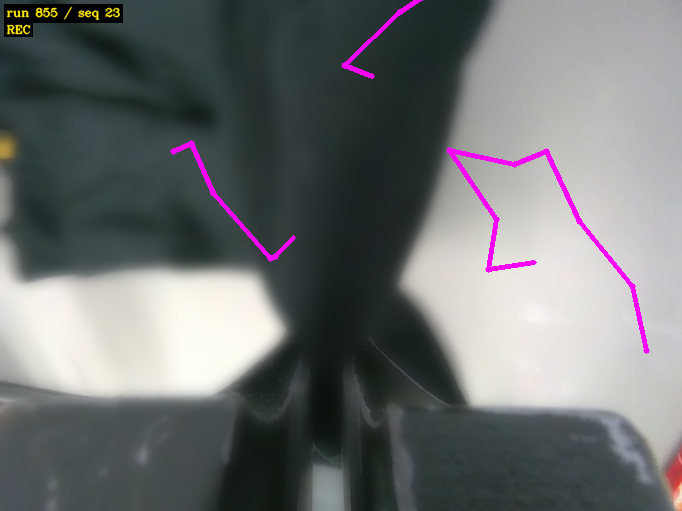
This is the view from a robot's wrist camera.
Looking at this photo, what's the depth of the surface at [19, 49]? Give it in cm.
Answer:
28.1
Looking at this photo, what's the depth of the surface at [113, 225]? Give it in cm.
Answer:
33.6
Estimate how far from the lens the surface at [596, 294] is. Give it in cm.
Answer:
26.4
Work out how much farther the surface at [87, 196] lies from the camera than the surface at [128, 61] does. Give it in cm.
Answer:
5.4
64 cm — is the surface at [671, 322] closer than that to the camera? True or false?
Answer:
true
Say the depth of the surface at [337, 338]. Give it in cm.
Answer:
9.9
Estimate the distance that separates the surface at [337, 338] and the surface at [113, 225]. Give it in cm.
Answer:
30.4
